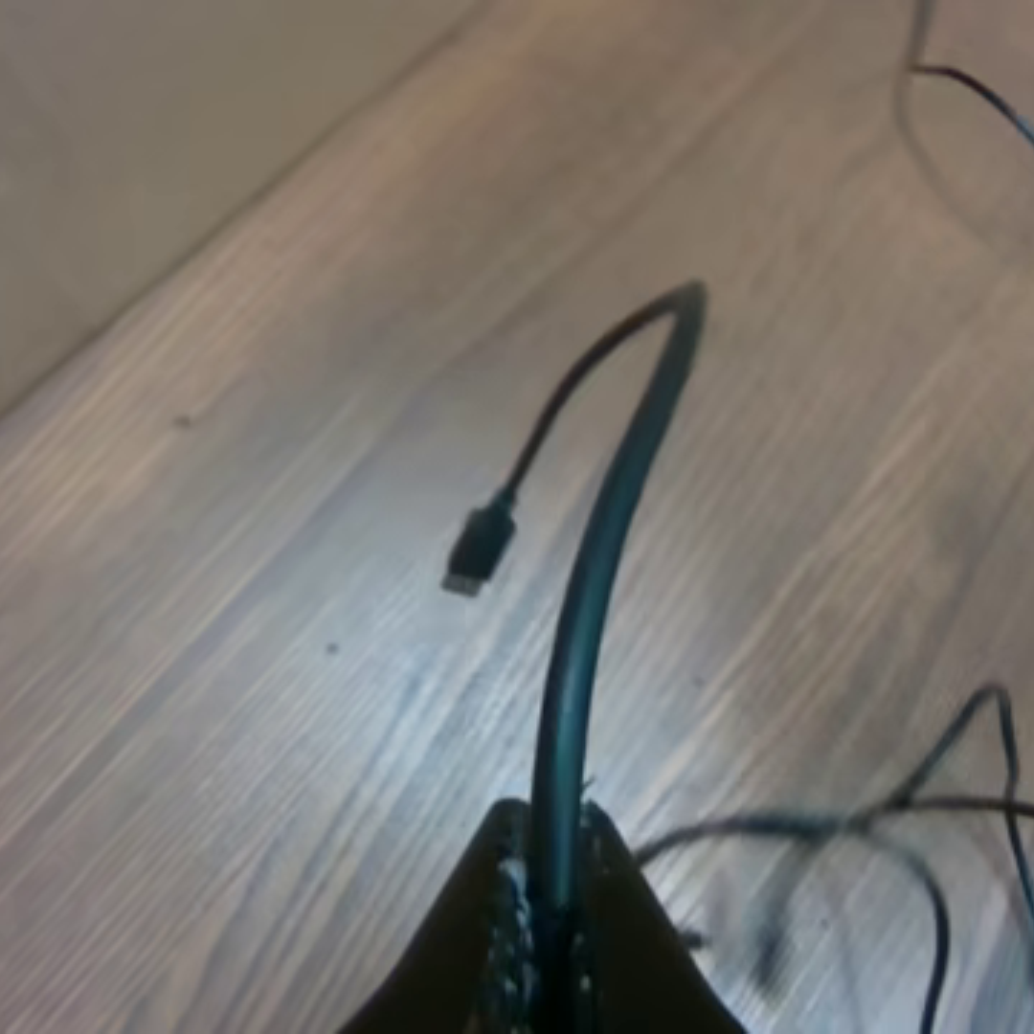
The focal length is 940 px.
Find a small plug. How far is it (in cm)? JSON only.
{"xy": [489, 527], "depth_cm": 49.1}
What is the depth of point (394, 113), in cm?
58.5
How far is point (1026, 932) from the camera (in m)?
0.441
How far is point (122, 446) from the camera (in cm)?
48.9
